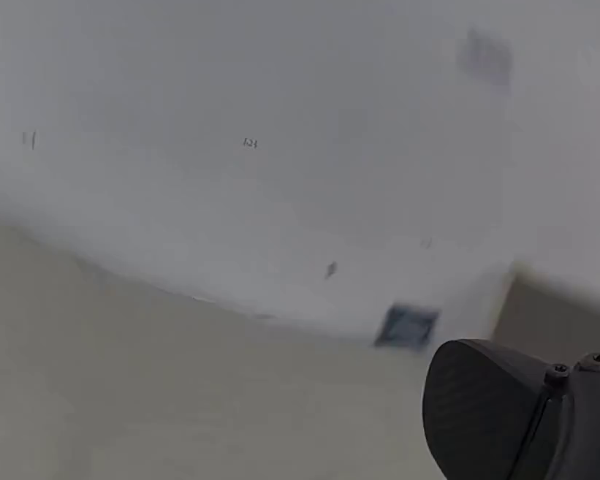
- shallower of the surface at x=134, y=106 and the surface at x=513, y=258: the surface at x=134, y=106
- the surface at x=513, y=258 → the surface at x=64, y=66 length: 158 cm
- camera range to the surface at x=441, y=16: 118 cm
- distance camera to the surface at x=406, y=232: 126 cm
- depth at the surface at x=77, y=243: 110 cm
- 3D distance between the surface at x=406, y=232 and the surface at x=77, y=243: 98 cm
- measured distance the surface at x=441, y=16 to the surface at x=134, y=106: 101 cm
